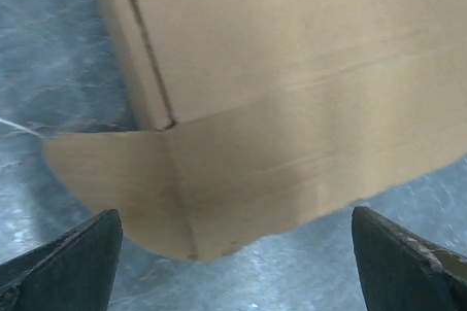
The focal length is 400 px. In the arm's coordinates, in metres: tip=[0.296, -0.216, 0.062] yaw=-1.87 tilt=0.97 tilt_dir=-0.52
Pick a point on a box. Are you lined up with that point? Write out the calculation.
Box: at (314, 64)
Where the gripper would land, going straight down: (230, 218)
Gap right in the image ≈ 0.026 m
Gap up in the image ≈ 0.055 m
Image right, in the arm's axes = (cos(yaw), sin(yaw)) = (cos(-1.87), sin(-1.87)) = (-0.295, -0.956)
Image up, in the arm's axes = (-sin(yaw), cos(yaw)) = (0.956, -0.295)
Move = gap right * image right + gap up * image up = 0.026 * (-0.295, -0.956) + 0.055 * (0.956, -0.295) = (0.045, -0.041) m
Target = tip + move = (0.296, -0.216) + (0.045, -0.041) = (0.341, -0.257) m
Distance to move = sqrt(0.045^2 + (-0.041)^2) = 0.061 m
Lined up (within 0.02 m)? 0.061 >= 0.02, so no
